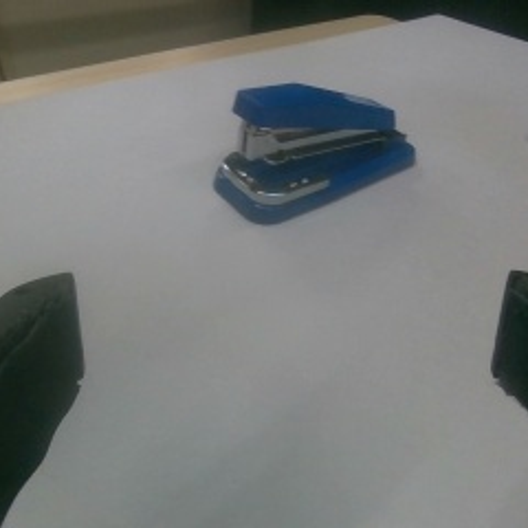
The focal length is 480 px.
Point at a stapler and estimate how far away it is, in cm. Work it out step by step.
Location: (324, 144)
Endpoints: (217, 175), (383, 105)
Apparent size = √((383 − 217)² + (175 − 105)²) = 180 px
Real size ≈ 11.0 cm
Depth = focal length × real size ÷ apparent size = 480 × 11.0 ÷ 180 = 29.3 cm
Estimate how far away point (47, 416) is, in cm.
7.9
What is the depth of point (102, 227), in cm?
25.9
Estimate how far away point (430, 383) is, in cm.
19.3
